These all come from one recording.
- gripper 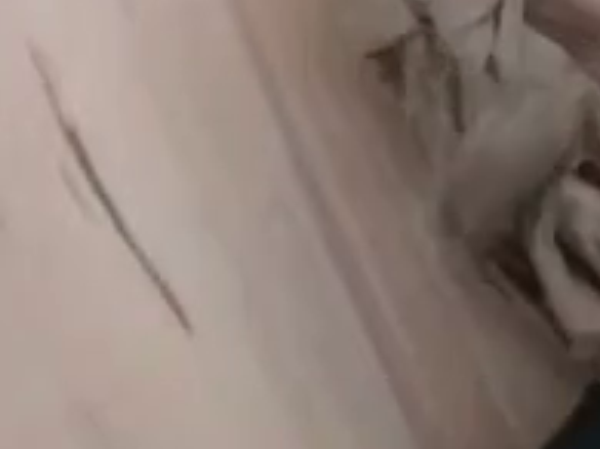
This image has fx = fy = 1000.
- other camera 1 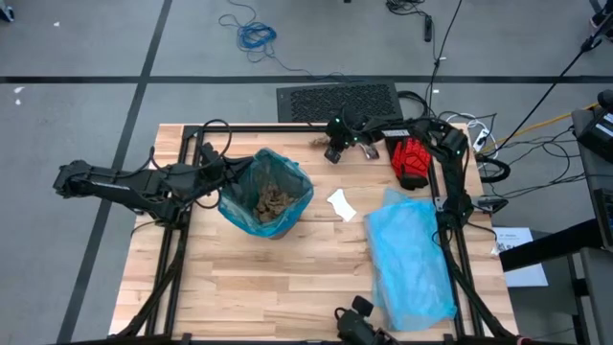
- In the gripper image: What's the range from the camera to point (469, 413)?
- The distance between the lens and point (469, 413) is 113 mm.
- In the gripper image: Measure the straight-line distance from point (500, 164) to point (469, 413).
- The 3D distance between point (500, 164) and point (469, 413) comes to 29 mm.
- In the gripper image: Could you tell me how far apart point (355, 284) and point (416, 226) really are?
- Straight-line distance, point (355, 284) to point (416, 226): 10 mm.
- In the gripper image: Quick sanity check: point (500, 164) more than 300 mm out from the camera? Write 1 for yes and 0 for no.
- 0
